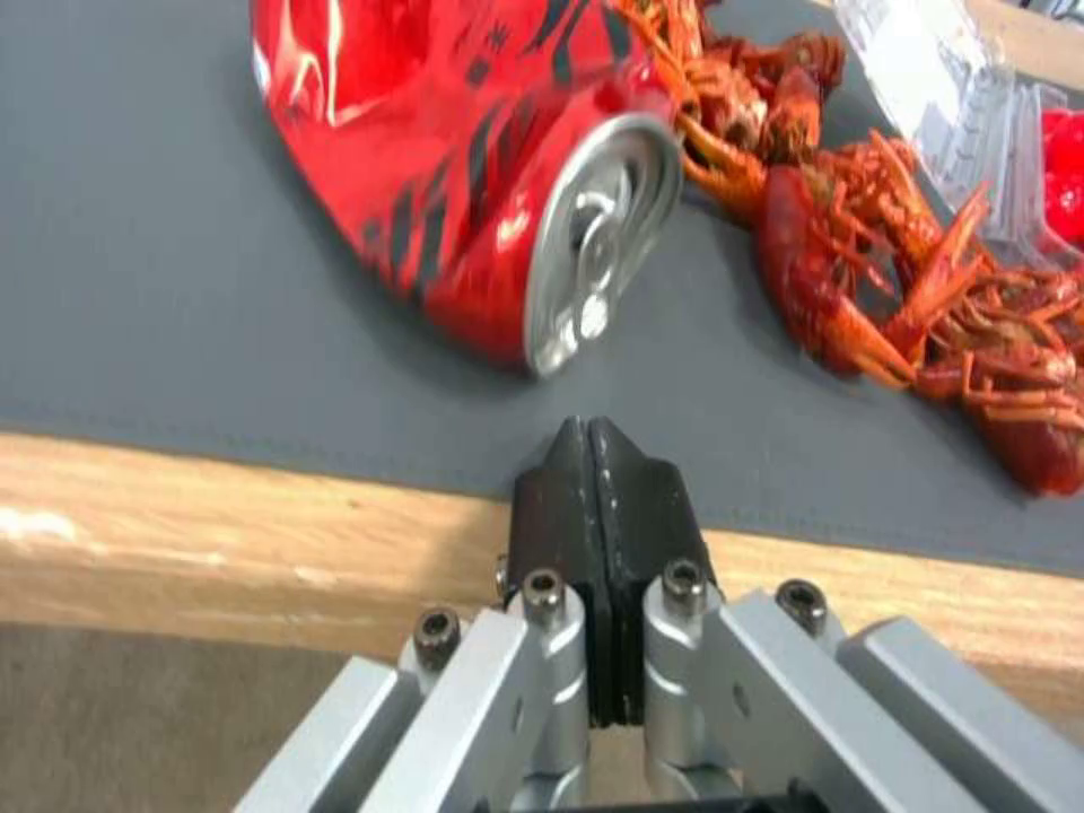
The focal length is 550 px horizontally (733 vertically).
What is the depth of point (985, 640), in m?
0.127
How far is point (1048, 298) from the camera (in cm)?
17.5
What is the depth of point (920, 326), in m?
0.156
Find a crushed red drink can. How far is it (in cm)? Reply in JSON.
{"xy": [483, 142], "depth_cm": 13.3}
